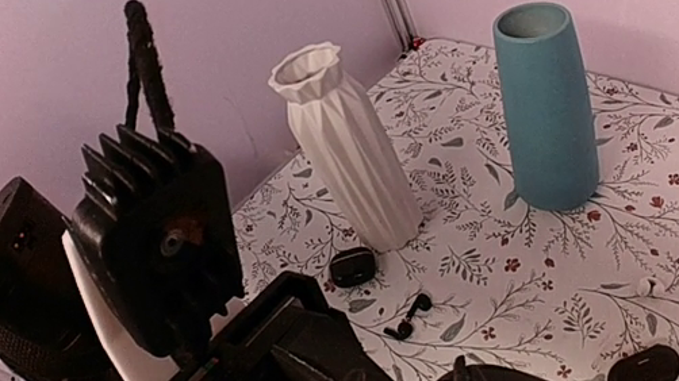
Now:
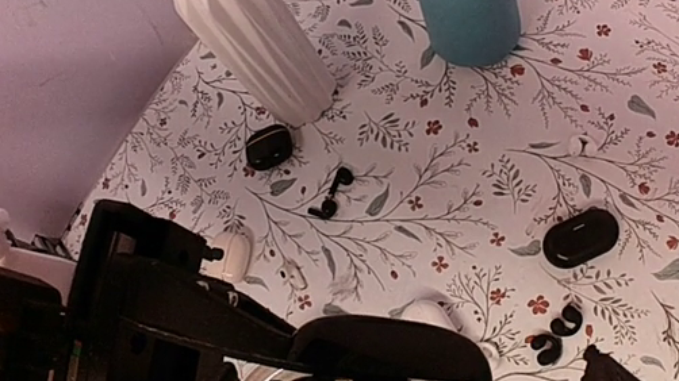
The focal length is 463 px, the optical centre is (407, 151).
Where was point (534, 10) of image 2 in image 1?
[612, 159]
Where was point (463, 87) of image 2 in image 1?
[542, 229]
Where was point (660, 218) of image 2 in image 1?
out of view
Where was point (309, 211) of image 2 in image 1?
[384, 331]
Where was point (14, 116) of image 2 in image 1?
hidden
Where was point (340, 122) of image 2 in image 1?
[423, 252]
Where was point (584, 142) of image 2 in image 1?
[653, 283]
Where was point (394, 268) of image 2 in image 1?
out of view
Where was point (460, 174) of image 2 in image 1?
[534, 310]
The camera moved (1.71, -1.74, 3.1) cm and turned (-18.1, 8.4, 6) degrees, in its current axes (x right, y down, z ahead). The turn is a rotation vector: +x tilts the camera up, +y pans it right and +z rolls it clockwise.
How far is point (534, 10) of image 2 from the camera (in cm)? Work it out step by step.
In image 1: (612, 159)
Lens distortion: too large to triangulate
Estimated depth ≈ 48.7 cm
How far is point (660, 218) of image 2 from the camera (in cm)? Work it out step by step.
In image 1: out of view, so can't triangulate
Estimated depth ≈ 36.0 cm
